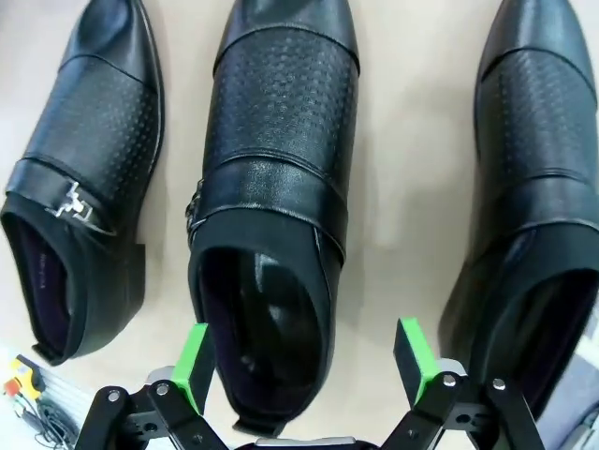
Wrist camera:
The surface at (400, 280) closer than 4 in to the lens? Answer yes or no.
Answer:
no
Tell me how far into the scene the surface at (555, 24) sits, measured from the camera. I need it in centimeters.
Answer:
12.1 cm from the camera.
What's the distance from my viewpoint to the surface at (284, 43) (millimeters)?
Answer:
151 mm.
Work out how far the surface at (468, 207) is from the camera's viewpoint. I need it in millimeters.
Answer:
That's 199 mm.
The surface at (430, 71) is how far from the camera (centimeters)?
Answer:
18.0 cm from the camera.
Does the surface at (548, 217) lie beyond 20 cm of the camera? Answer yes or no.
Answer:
no
